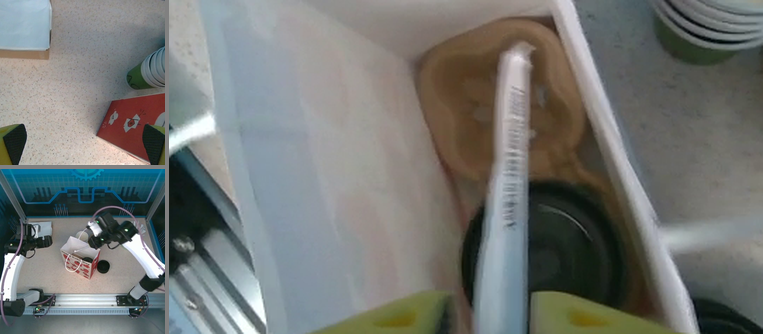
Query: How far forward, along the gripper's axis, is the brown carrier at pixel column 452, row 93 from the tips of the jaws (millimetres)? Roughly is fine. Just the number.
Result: 289
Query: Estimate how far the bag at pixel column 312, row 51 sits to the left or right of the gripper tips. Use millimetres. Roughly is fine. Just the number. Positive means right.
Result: -79
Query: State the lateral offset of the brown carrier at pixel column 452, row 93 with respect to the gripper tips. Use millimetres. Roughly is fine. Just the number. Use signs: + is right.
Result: -24
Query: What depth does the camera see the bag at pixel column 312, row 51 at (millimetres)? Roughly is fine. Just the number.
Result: 247
